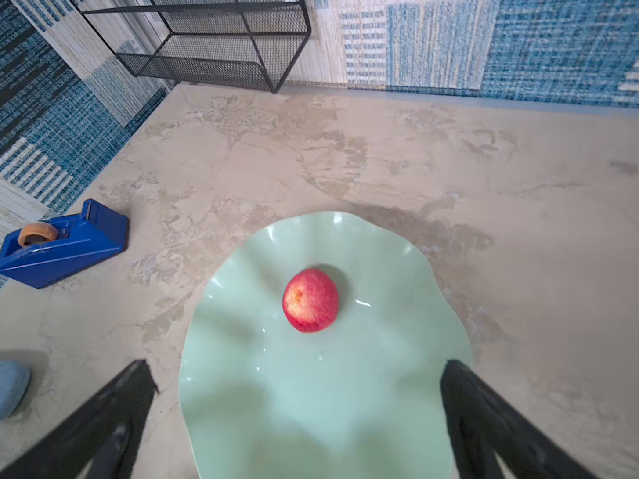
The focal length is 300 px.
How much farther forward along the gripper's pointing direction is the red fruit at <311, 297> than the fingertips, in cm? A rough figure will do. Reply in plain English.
The fingertips would draw even with the red fruit at <311, 297> after a forward move of 14cm.
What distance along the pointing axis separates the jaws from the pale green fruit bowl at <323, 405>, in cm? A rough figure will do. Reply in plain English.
The fingertips would draw even with the pale green fruit bowl at <323, 405> after a forward move of 10cm.
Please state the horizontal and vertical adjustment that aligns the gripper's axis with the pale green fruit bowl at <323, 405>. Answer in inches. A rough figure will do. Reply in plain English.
The alignment correction needed for the pale green fruit bowl at <323, 405> in the end effector's frame is 1in right and 7in down.
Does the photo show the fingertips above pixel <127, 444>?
Yes.
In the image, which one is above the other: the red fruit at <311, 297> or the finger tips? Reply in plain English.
In the image, the red fruit at <311, 297> is above the finger tips.
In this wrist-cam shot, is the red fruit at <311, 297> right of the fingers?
yes
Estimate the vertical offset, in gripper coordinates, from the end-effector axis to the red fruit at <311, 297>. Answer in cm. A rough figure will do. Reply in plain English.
The up/down offset of the red fruit at <311, 297> from the tool axis, in the gripper's frame, is 10cm down.
